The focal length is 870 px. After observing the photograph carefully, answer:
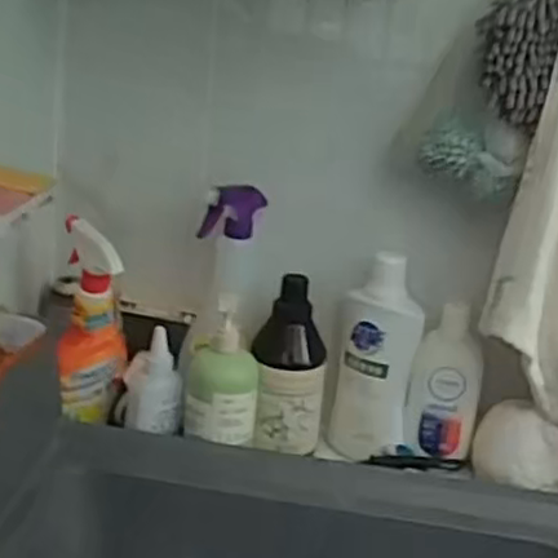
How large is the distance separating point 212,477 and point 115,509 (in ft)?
0.333

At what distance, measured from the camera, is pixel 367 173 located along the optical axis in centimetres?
113.4

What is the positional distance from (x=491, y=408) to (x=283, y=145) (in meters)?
0.404

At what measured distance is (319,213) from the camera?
1.161 meters

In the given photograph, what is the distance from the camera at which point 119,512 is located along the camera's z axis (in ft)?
2.845

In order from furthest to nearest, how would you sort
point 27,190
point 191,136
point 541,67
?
point 191,136
point 541,67
point 27,190

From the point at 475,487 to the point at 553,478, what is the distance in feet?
0.298

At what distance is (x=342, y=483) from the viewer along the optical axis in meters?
0.877

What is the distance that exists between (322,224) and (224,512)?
448mm

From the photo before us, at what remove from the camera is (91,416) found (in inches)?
37.54

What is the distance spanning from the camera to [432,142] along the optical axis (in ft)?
2.794

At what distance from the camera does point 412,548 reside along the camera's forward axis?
2.842 feet

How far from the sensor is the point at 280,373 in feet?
3.053

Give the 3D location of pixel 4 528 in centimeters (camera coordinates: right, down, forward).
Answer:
(-26.8, 24.4, 84.5)

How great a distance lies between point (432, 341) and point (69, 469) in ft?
1.329

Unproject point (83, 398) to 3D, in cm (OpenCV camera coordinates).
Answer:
(-21.2, 12.9, 93.5)

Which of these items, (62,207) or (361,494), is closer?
(361,494)

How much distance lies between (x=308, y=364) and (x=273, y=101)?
317mm

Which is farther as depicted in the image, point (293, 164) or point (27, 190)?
point (293, 164)

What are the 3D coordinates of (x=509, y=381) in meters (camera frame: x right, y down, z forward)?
(0.246, 0.109, 0.954)

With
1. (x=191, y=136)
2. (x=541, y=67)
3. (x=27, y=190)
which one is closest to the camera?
(x=27, y=190)

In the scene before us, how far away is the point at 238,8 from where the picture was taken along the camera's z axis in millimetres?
843
